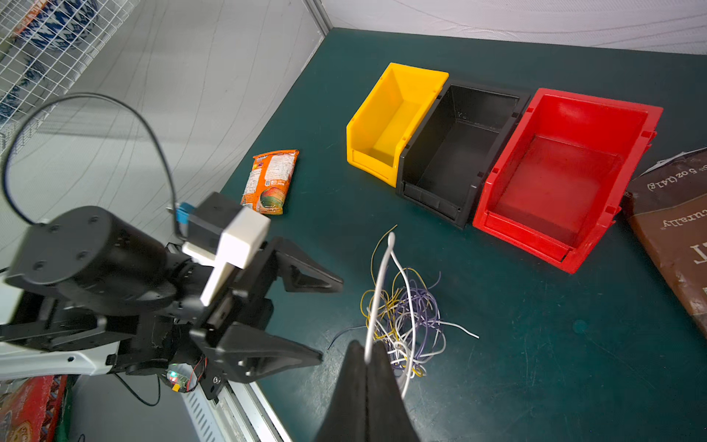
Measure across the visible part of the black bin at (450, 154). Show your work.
Physical size: about 11.9 cm
Edges: (419, 125), (495, 161)
Size in the image = sqrt((495 - 419)^2 + (161 - 125)^2) = 84 px
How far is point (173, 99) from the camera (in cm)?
55.4
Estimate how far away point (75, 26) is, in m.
0.335
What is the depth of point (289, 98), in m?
0.704
